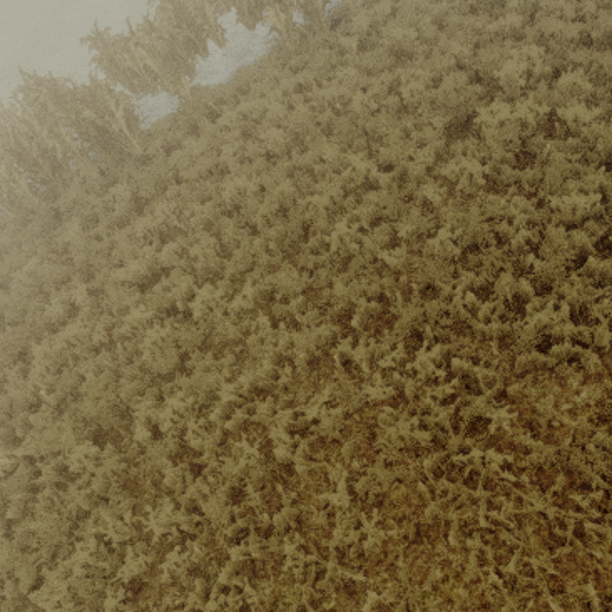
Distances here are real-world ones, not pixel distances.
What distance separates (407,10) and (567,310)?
7.30 metres

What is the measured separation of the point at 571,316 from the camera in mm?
7374

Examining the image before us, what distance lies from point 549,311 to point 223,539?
505 centimetres

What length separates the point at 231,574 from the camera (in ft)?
23.0

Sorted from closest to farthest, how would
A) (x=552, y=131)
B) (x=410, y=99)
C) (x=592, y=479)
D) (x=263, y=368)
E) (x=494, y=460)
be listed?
(x=592, y=479) → (x=494, y=460) → (x=263, y=368) → (x=552, y=131) → (x=410, y=99)

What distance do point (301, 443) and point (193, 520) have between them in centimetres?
168

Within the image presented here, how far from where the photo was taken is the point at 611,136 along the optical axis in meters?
7.89

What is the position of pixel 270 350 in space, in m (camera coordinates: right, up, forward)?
(-0.57, -0.61, 8.12)

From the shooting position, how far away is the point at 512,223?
27.0ft

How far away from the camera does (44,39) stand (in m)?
18.6

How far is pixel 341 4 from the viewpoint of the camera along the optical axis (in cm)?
1202

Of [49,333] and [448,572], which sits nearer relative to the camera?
[448,572]

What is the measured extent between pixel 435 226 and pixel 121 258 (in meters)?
5.82

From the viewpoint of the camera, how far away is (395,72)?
10.3 m

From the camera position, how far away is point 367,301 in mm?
8211

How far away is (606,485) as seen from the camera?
247 inches

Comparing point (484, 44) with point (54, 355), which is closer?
point (54, 355)

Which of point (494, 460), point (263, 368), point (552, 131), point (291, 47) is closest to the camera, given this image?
point (494, 460)

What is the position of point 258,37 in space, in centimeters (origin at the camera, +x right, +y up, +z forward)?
(-126, 710, 1327)

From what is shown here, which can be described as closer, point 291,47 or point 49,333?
point 49,333

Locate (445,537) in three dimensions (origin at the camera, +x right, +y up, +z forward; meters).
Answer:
(1.54, -2.57, 6.64)

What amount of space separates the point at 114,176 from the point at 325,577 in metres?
9.05

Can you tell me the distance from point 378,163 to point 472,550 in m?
5.99
